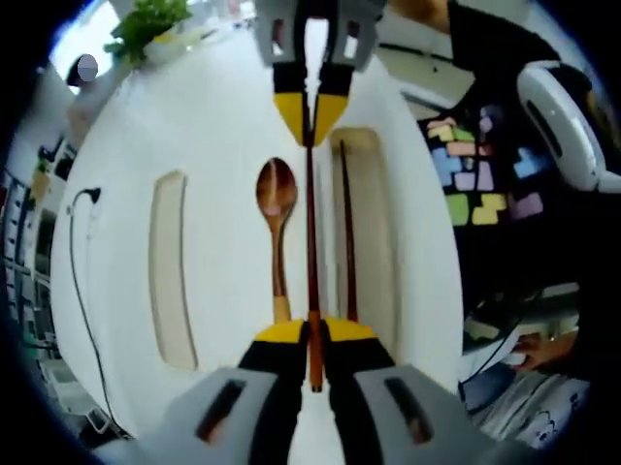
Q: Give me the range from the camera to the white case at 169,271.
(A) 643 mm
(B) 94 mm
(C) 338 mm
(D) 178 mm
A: (D)
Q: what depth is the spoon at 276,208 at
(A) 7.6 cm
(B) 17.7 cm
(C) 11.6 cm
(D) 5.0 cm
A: (B)
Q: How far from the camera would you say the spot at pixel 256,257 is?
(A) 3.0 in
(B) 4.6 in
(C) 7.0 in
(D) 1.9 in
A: (C)
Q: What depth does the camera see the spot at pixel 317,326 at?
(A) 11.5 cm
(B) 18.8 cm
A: (A)
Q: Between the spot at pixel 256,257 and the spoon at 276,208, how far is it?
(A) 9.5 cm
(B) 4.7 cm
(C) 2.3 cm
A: (B)
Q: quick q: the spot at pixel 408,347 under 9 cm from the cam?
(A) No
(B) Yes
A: (A)
